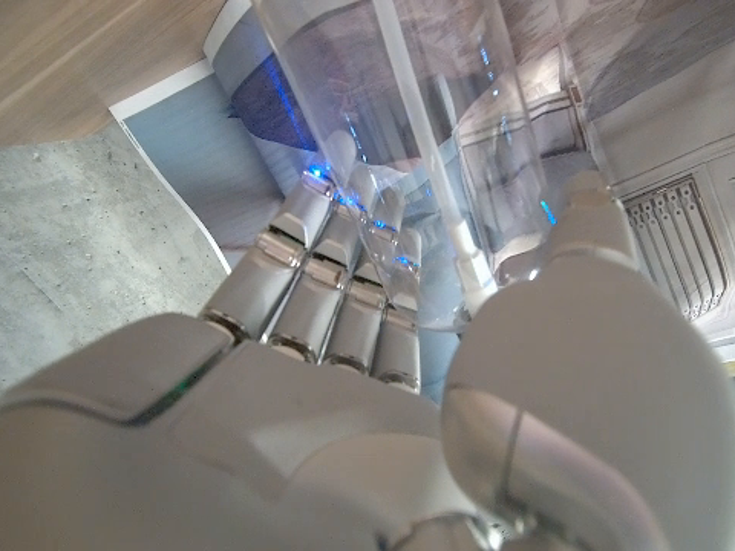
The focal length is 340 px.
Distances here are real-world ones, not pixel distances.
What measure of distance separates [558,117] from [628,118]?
8.1 centimetres

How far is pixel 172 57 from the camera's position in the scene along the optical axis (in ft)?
1.333

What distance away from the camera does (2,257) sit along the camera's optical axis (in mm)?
363

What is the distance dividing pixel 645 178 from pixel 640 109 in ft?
0.251

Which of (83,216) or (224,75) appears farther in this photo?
(83,216)

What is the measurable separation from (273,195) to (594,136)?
0.435 m

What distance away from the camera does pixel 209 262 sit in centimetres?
64.1

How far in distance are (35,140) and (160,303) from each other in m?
0.215

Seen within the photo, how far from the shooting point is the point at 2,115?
0.336m

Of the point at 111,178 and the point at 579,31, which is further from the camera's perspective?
the point at 111,178

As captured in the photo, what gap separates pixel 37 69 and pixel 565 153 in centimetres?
55.1

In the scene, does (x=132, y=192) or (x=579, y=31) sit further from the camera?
(x=132, y=192)

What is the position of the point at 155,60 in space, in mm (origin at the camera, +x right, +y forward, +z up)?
(-226, 392, 214)

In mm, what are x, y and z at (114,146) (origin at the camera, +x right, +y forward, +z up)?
(-374, 545, 178)

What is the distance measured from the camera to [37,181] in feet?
1.397

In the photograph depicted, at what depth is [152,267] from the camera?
1.722 feet

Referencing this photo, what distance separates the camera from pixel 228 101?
0.465 m

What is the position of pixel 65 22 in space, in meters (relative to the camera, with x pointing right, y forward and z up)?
(-0.214, 0.266, 0.167)

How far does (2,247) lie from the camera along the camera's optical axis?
367mm

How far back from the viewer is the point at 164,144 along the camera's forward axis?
0.458 metres

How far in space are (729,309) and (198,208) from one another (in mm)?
714
